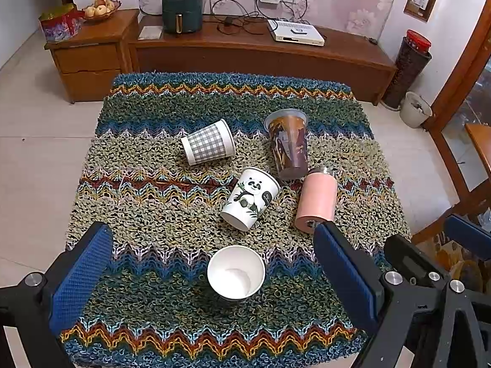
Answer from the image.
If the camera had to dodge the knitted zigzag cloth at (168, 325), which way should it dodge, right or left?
Right.

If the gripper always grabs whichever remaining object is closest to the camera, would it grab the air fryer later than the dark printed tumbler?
Yes.

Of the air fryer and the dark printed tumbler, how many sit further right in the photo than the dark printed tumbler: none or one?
None.

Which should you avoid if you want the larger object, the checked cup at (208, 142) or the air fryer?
The checked cup.

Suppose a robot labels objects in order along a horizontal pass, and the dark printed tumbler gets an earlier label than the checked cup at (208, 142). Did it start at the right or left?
Right.

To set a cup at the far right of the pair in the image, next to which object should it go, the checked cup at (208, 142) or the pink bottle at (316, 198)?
The pink bottle.

